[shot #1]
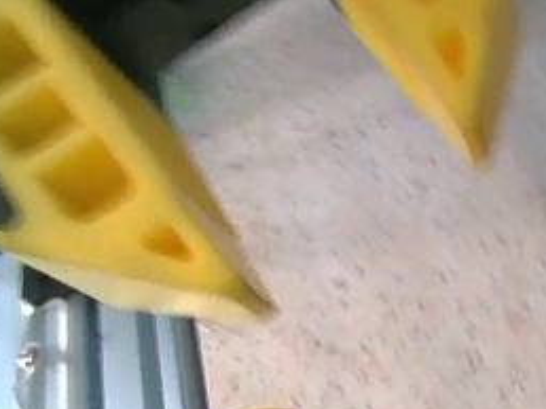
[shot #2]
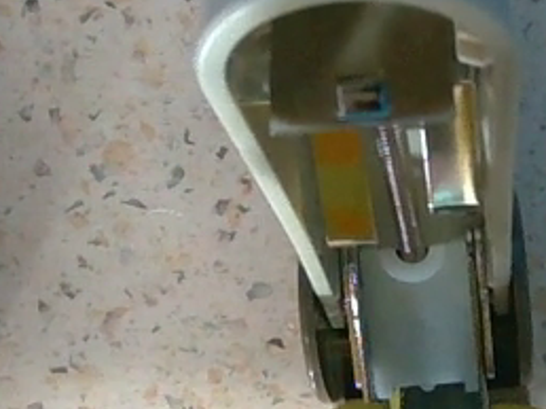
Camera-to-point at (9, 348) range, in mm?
135 mm

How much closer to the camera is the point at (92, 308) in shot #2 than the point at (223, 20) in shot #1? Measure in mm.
57 mm

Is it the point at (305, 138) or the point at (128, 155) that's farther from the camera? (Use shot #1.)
the point at (305, 138)

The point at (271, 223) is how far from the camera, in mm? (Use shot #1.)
392 mm

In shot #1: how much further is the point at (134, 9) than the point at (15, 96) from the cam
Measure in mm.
45 mm

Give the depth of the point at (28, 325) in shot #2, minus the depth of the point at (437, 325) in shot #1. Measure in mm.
-177 mm

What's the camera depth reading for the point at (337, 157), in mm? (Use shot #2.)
77 mm

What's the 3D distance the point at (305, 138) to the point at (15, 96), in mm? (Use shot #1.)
288 mm

